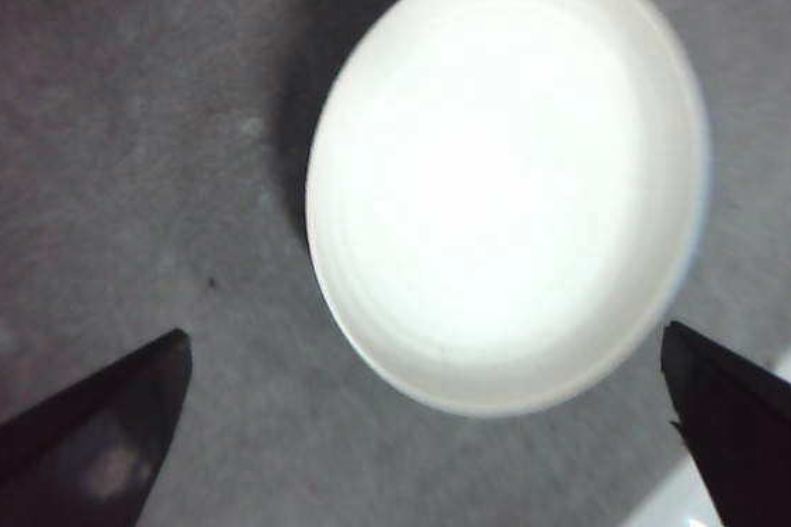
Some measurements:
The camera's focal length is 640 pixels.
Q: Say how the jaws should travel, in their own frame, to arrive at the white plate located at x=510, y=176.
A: 3.9 centimetres right, 3.1 centimetres down, 18.8 centimetres forward
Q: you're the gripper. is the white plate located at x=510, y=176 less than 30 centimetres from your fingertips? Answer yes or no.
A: yes
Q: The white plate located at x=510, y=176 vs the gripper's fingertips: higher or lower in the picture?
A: higher
